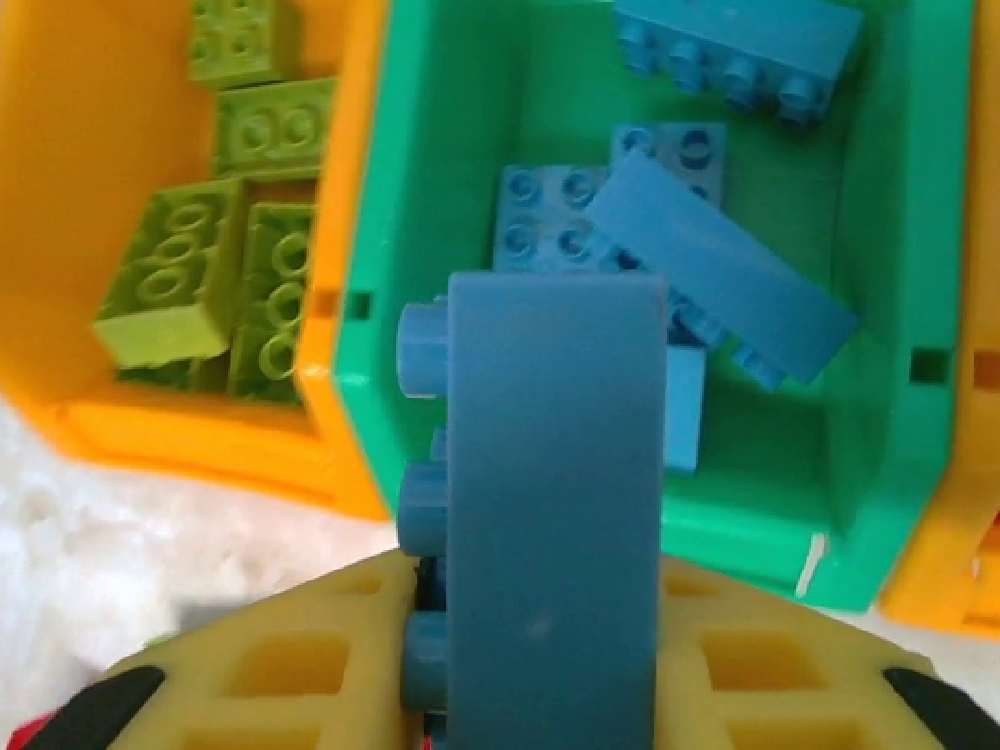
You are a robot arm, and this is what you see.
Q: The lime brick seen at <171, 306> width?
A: About 35 mm.
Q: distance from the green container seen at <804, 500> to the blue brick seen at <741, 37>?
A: About 118 mm.
